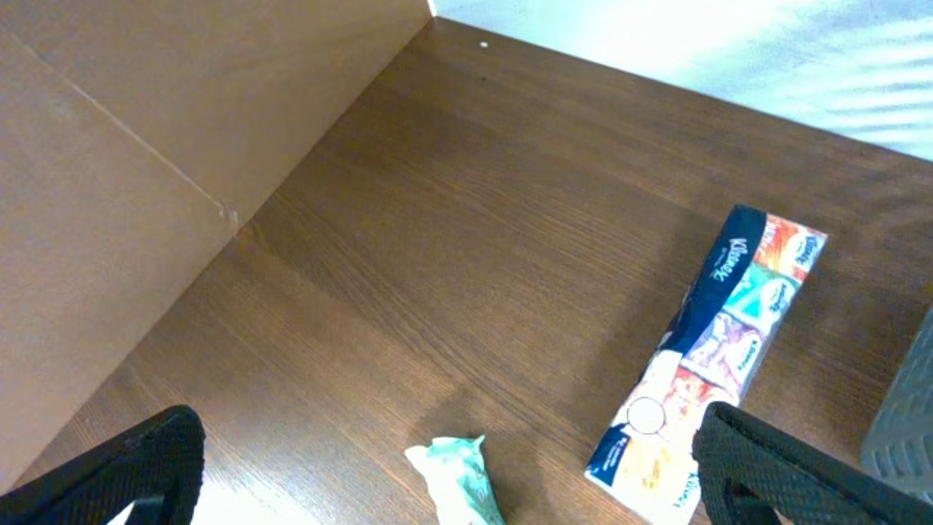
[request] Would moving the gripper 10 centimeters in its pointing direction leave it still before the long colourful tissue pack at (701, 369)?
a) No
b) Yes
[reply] b
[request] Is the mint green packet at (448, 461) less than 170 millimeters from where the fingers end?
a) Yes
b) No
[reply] b
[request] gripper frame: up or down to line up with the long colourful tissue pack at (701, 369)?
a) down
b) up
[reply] a
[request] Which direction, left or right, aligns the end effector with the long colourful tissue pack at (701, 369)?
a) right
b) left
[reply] a
